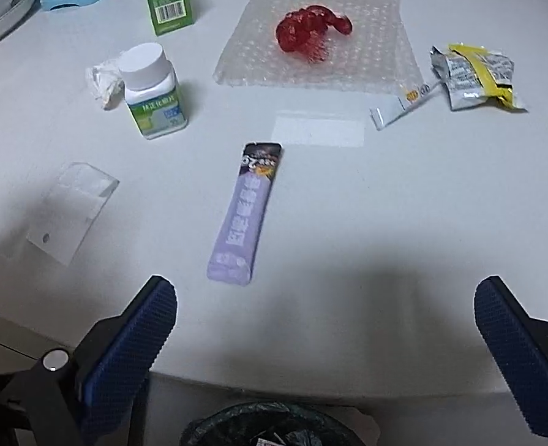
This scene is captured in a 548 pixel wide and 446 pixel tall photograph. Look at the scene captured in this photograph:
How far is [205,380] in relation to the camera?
19.9cm

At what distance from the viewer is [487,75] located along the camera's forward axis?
0.844 feet

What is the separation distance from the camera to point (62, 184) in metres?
0.284

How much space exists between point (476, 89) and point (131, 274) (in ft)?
0.956

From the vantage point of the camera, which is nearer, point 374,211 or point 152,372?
point 152,372

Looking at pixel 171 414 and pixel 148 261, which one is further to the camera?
pixel 171 414

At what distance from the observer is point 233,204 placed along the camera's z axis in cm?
25.0

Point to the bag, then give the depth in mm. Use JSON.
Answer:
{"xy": [72, 211], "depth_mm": 269}

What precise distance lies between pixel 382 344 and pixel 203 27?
0.367 m

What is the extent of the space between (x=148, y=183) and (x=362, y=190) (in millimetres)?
156

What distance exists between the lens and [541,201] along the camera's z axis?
22.5cm

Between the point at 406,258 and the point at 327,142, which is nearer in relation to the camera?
the point at 406,258

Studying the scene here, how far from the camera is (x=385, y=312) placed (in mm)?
206

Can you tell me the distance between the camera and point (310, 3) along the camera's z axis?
0.374 metres

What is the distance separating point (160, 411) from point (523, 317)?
3.512 feet

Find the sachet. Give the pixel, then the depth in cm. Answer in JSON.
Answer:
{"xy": [247, 211], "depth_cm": 24.6}

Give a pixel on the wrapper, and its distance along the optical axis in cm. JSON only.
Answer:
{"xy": [476, 76], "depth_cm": 26.1}

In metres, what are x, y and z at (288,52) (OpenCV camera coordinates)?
(0.010, -0.160, 0.332)

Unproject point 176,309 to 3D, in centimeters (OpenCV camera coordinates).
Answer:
(-3.1, 2.7, 11.5)

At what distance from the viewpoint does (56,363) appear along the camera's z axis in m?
0.072
